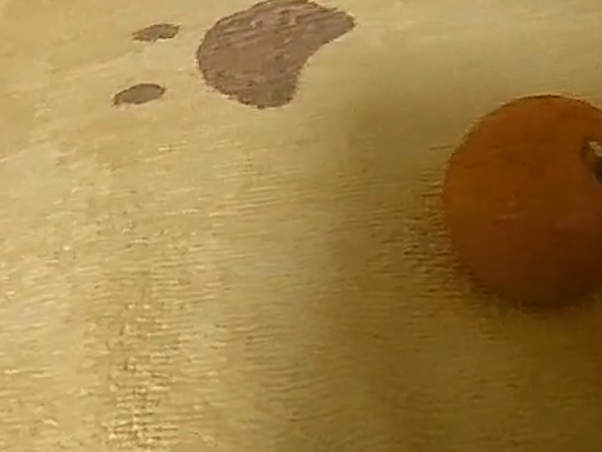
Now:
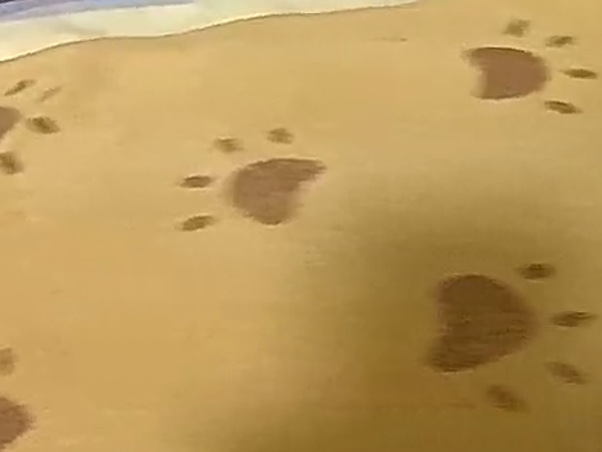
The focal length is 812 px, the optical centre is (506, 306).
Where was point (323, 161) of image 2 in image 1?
out of view
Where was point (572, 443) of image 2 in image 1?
out of view
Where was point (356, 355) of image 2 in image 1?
out of view
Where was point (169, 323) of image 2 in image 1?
out of view
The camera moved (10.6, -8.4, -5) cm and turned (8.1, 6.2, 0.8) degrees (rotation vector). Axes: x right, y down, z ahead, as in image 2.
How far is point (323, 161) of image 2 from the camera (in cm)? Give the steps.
Same point in image 1: out of view, so can't triangulate
Depth ≈ 34.4 cm
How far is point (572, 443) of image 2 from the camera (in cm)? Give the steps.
Same point in image 1: out of view, so can't triangulate
Depth ≈ 25.8 cm
